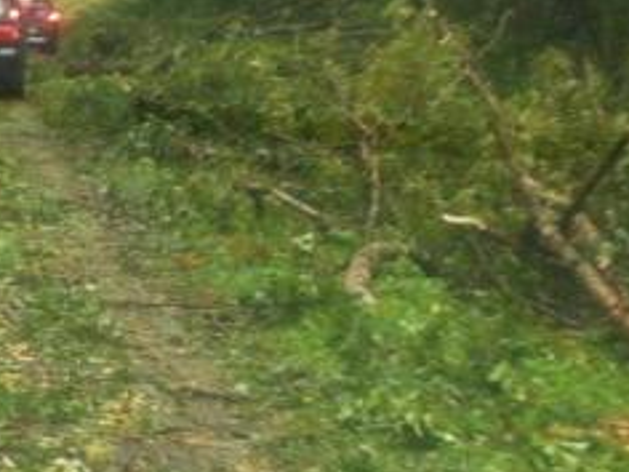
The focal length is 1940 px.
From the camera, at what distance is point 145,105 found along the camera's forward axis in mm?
13948

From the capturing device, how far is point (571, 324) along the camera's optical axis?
346 inches

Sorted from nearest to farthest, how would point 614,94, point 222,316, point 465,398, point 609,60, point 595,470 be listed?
point 595,470, point 465,398, point 222,316, point 614,94, point 609,60

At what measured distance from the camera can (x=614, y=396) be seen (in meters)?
7.32

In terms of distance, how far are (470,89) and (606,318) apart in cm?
219

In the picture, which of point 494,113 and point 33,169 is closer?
point 494,113

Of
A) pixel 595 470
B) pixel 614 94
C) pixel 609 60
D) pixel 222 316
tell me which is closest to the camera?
pixel 595 470

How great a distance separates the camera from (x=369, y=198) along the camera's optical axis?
1056cm

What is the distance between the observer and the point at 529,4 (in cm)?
1364

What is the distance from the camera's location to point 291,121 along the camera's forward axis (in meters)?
11.6

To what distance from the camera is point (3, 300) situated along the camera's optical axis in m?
8.66

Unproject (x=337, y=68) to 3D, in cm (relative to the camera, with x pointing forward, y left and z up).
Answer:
(1137, -13, 98)

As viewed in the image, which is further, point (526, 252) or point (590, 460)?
point (526, 252)

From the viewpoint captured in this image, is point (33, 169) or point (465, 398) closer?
point (465, 398)

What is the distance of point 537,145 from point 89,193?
3.13 metres

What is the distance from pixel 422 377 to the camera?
306 inches

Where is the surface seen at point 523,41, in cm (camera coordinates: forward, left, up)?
(1311, -139, 130)

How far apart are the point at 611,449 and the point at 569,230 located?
9.09 ft

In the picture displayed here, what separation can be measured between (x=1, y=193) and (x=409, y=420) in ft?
16.5

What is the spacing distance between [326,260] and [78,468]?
3844 millimetres

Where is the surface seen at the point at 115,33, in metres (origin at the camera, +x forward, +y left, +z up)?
(17.35, 1.78, 1.82)

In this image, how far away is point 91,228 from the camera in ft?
35.4

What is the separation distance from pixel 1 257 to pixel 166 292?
852 millimetres
